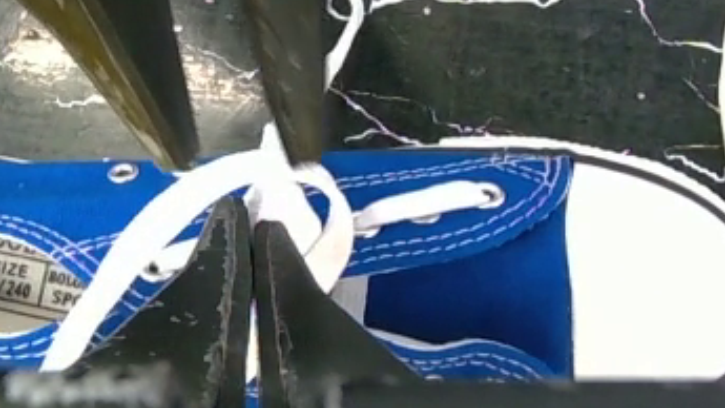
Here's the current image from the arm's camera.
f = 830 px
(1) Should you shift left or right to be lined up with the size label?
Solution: left
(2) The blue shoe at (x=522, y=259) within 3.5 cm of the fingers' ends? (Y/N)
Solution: N
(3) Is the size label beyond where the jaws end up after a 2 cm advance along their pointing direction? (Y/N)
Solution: Y
